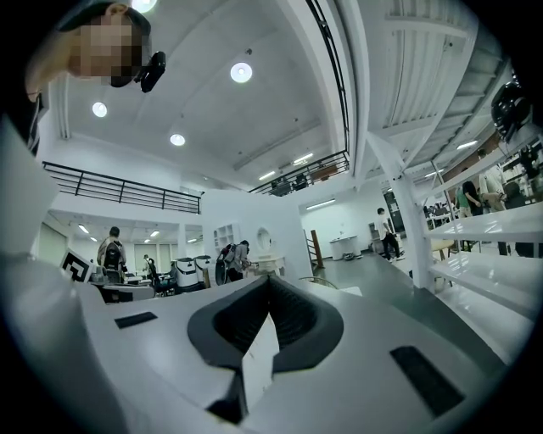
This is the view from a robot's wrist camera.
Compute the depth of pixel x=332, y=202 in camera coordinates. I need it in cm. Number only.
512.7
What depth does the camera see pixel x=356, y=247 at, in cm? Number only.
413.7
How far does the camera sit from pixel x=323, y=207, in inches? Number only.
207.5
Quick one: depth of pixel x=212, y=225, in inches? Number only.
174.2
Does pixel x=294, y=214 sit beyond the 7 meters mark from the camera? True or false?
False
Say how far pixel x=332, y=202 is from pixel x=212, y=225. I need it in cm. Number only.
487.8
